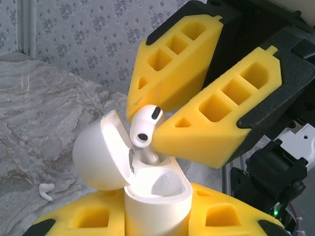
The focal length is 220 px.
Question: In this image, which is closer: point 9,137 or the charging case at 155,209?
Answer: charging case at 155,209

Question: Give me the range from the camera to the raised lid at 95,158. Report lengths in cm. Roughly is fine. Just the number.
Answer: 6

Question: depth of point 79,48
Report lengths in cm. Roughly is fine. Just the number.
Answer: 73

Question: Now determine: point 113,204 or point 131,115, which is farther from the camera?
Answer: point 131,115

